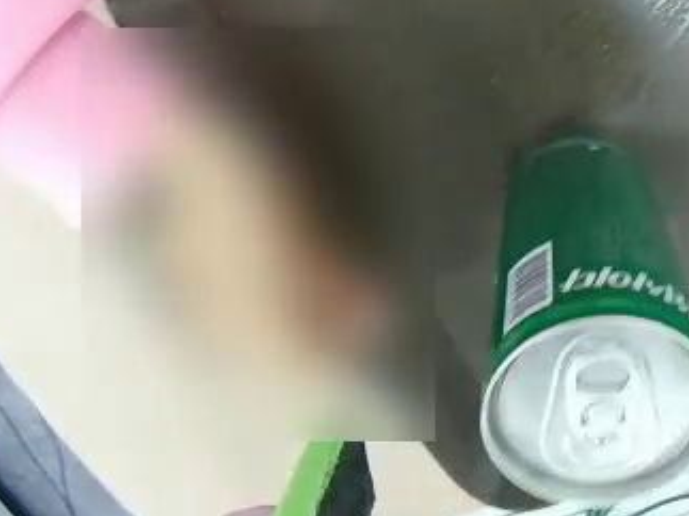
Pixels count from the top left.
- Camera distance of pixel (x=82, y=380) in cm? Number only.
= 60.7
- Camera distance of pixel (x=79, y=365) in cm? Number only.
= 60.0
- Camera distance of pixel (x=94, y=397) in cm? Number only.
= 61.3
